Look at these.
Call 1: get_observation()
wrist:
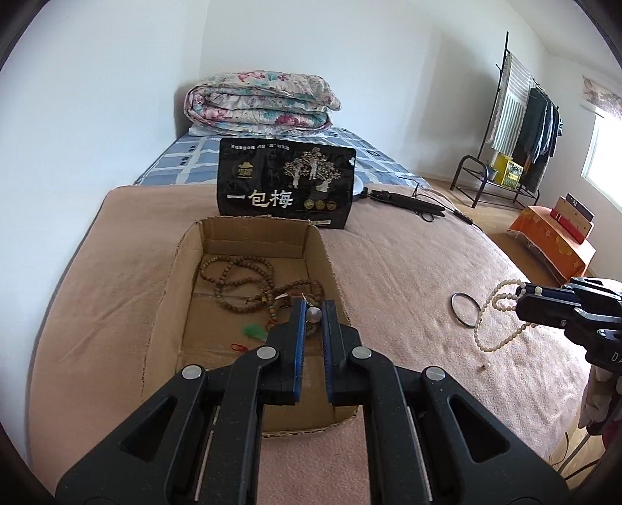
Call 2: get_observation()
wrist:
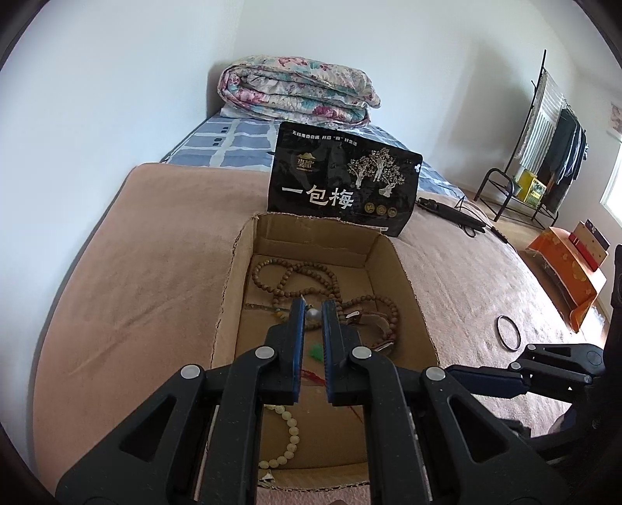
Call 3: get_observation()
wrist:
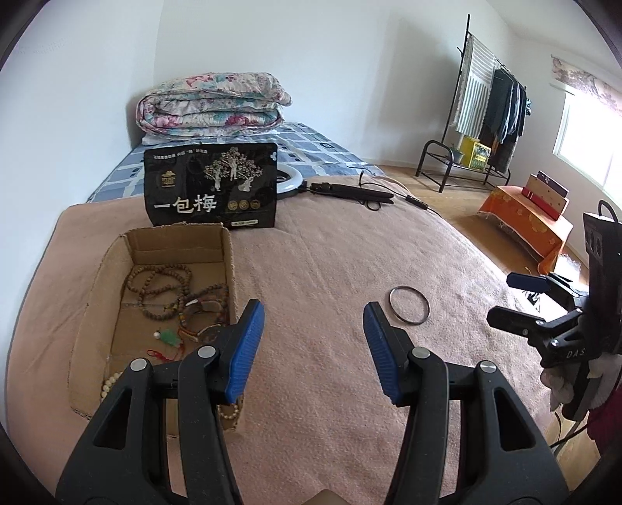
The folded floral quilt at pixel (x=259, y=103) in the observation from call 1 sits 95.1 centimetres from the camera.
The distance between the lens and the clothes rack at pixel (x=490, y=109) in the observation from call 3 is 151.3 centimetres.
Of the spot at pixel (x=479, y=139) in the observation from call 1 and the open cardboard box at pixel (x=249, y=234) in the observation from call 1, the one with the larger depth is the spot at pixel (x=479, y=139) in the observation from call 1.
